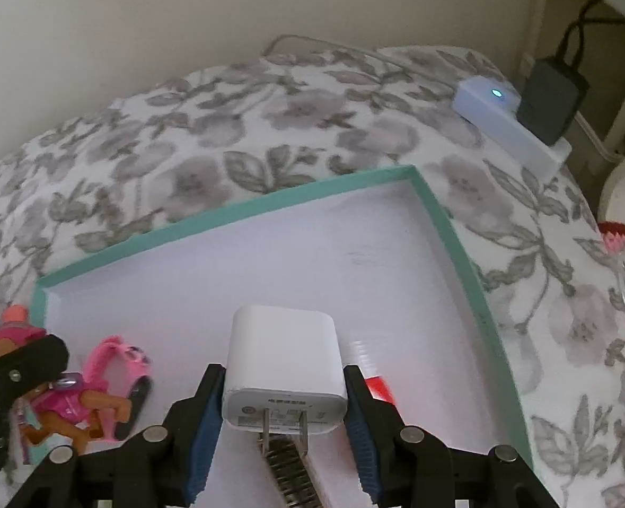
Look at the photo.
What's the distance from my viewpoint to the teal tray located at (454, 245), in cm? 17.5 centimetres.
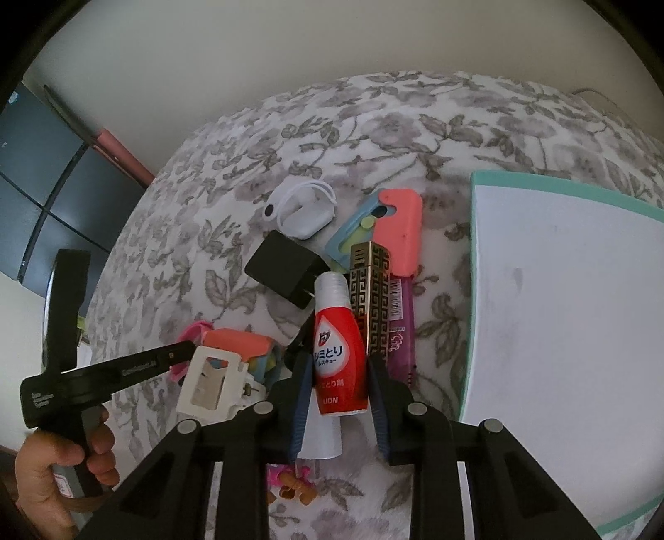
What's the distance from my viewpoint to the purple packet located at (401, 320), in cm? 14.8 centimetres.
